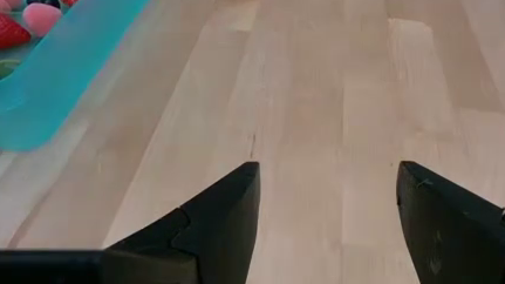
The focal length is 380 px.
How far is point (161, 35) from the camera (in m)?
0.36
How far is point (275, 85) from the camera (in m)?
0.33
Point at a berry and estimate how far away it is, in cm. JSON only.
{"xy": [5, 34], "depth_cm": 31.5}
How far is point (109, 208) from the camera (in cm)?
23.5
